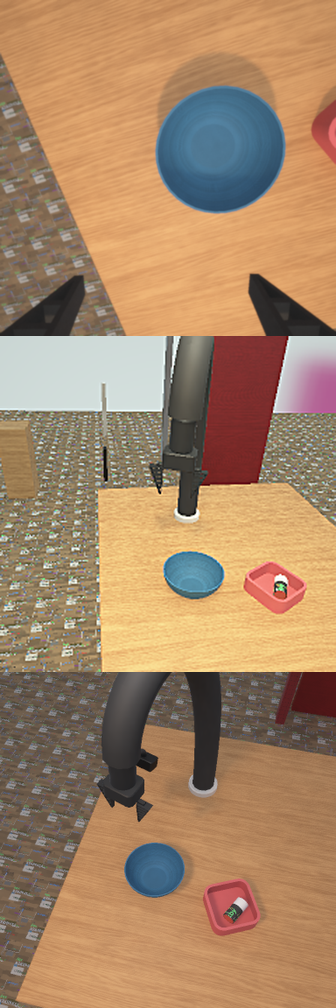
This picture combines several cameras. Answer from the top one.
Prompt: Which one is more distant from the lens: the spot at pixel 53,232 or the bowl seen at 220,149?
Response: the spot at pixel 53,232

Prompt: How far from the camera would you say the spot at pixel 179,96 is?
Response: 34.4cm

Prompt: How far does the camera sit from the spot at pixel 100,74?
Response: 33.8cm

